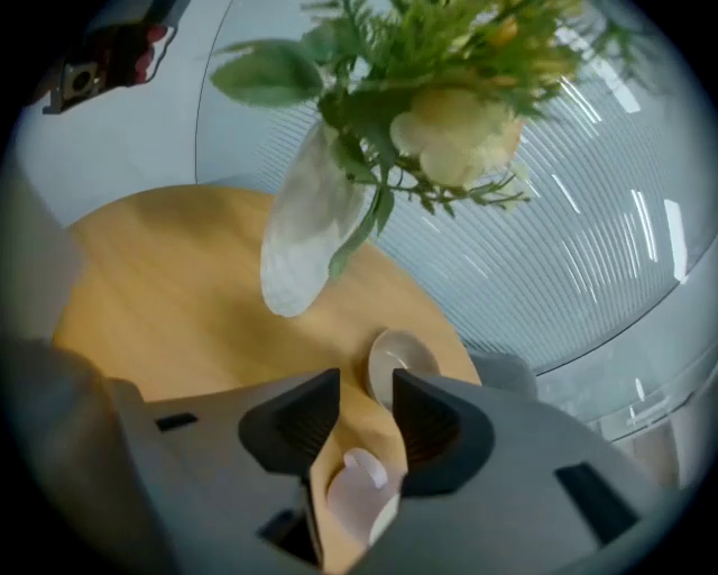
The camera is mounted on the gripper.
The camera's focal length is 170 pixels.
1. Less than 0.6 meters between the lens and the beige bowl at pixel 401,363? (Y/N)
Y
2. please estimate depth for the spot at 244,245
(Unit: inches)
9.0 inches
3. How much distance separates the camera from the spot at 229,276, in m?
0.192 meters
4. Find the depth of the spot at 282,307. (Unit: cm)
18.6 centimeters
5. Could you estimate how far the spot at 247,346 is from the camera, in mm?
161 millimeters
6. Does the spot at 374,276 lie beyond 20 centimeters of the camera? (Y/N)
Y
